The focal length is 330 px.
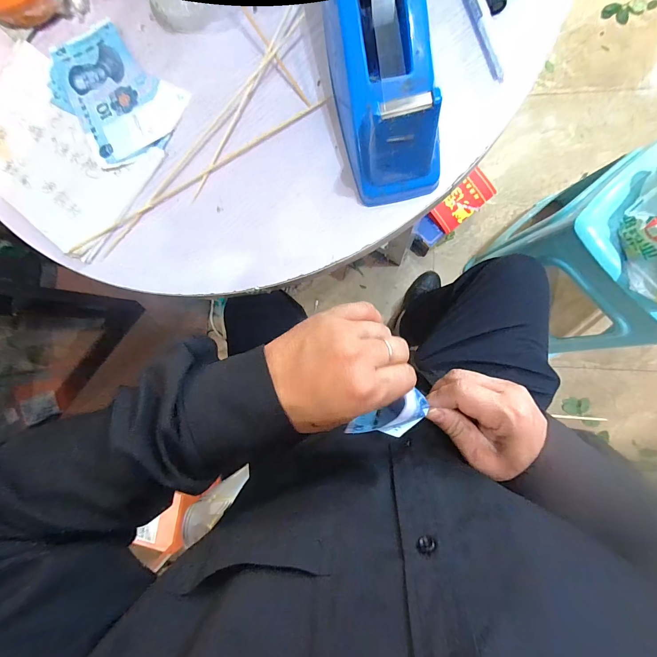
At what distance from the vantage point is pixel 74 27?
34.7 cm

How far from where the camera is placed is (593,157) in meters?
0.908

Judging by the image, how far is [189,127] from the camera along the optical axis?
1.069 feet

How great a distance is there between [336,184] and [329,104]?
7.5 cm

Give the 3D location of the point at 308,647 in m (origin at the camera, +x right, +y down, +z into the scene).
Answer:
(-0.010, 0.154, 0.160)

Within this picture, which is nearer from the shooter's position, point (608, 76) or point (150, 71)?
point (150, 71)

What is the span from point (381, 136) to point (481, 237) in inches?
33.86

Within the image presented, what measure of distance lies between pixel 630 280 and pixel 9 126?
2.706ft

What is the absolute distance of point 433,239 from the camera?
0.880m

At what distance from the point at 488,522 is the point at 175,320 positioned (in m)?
0.963

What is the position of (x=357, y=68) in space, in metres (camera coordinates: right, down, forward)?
(0.020, -0.186, 0.237)

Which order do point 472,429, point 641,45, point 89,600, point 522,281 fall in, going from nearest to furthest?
1. point 89,600
2. point 472,429
3. point 522,281
4. point 641,45

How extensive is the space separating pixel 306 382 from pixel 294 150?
224mm

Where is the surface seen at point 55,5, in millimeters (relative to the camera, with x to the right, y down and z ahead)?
(-279, -330, 339)

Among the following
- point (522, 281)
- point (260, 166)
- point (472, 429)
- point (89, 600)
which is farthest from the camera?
point (522, 281)

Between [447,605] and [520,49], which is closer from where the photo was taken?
[447,605]

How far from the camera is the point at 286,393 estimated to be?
21.4 cm

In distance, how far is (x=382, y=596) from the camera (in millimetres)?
179

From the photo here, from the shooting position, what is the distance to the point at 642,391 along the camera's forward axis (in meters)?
0.883

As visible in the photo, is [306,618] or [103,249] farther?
[103,249]

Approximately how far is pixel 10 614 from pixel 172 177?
0.337 meters

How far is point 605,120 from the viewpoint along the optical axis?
91.6 cm

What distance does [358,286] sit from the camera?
100.5 cm
